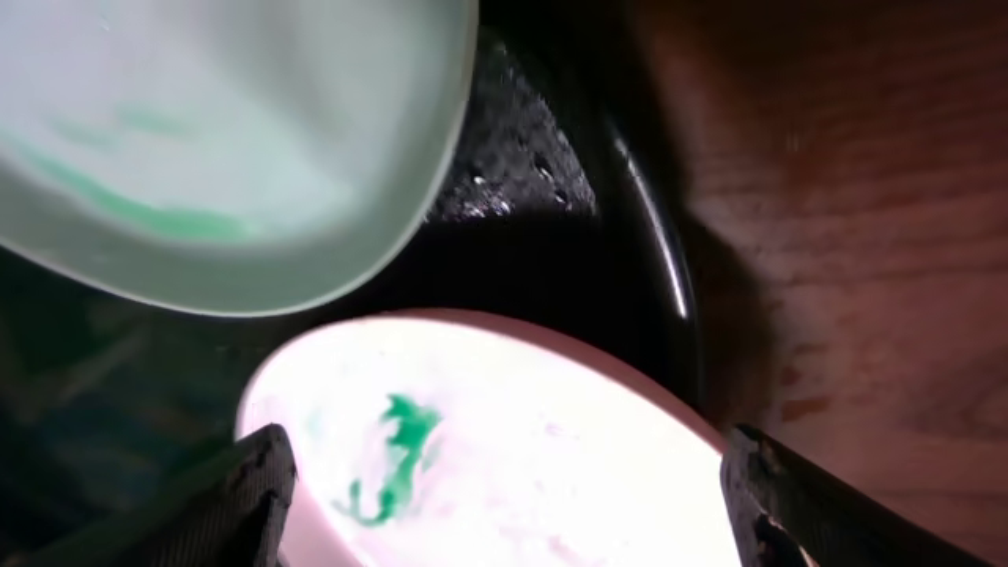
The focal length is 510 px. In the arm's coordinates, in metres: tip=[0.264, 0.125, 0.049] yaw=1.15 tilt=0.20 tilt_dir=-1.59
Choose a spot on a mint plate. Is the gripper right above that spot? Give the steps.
Mint plate: pixel (222, 144)
Where the gripper would land: (527, 350)
Error right in the picture ≈ -0.085 m
Error up in the picture ≈ 0.043 m
Picture right, in the arm's axes = (cos(yaw), sin(yaw)) = (cos(1.15), sin(1.15)) = (0.408, 0.913)
Picture up, in the arm's axes = (-sin(yaw), cos(yaw)) = (-0.913, 0.408)
Move = error right · picture right + error up · picture up = -0.085 · (0.408, 0.913) + 0.043 · (-0.913, 0.408) = (-0.074, -0.060) m
Target = tip + move = (0.264, 0.125) + (-0.074, -0.060) = (0.190, 0.065) m
Length of the move = √((-0.074)² + (-0.060)²) = 0.095 m
Lined up (within 0.02 m)? 0.095 ≥ 0.02, so no
